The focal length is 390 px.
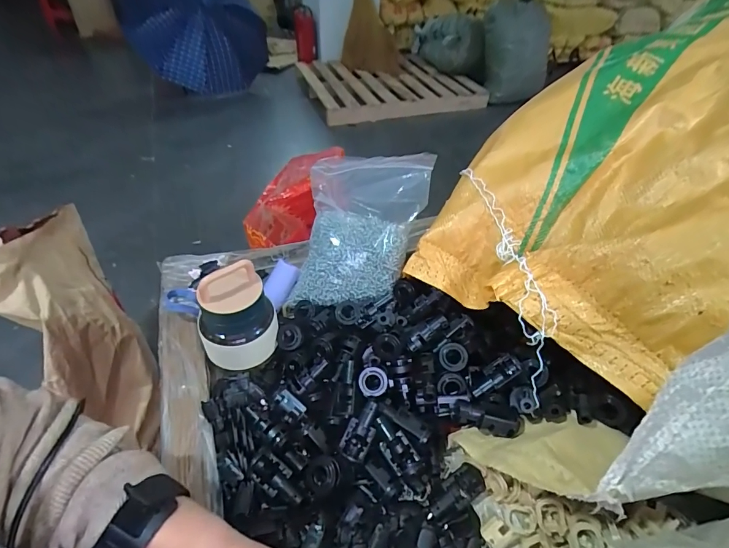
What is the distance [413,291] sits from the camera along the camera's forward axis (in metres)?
0.453

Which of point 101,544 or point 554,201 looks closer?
point 101,544

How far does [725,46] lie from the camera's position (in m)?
0.408

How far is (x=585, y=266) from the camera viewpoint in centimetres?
36.6

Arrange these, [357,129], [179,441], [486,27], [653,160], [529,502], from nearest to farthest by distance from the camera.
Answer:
[529,502] < [179,441] < [653,160] < [486,27] < [357,129]

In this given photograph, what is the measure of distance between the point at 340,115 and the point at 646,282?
2556 millimetres

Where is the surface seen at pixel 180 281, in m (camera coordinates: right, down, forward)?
(-0.238, 0.010, 0.499)

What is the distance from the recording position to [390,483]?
1.081ft

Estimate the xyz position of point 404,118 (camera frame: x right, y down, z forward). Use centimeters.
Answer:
(27.3, -107.2, 265.8)

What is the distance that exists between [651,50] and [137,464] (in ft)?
2.126

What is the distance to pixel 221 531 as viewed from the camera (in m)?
0.245

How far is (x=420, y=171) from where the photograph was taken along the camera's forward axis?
48.9 cm

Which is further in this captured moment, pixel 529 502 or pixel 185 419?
pixel 185 419

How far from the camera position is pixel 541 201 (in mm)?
421

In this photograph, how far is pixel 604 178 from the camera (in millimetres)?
422

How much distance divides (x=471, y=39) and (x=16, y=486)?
2.840 metres

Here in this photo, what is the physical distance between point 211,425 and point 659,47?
63.4cm

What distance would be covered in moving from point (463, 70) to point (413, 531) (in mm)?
2745

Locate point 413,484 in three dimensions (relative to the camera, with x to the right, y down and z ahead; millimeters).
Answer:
(43, 184, 337)

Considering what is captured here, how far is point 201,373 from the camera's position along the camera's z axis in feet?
1.333

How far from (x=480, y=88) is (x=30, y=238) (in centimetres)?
258.2

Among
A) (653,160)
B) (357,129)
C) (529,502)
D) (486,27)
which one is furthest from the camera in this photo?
(357,129)
